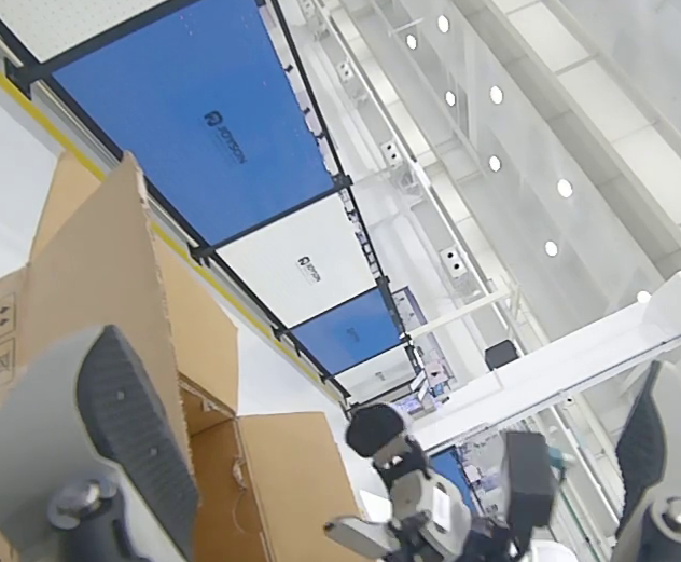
The spot at pixel 447,184 is how far from the camera?
A) 4.4 m
B) 2.7 m
C) 7.2 m
C
The spot at pixel 108,95 is how far from the camera?
A) 4.7 m
B) 1.4 m
C) 2.6 m
C
The spot at pixel 259,170 is how far from the camera?
A) 3.3 m
B) 1.6 m
C) 6.6 m
D) 0.8 m
A
The spot at pixel 59,293 is how far from the camera?
A) 0.3 m
B) 0.2 m
A
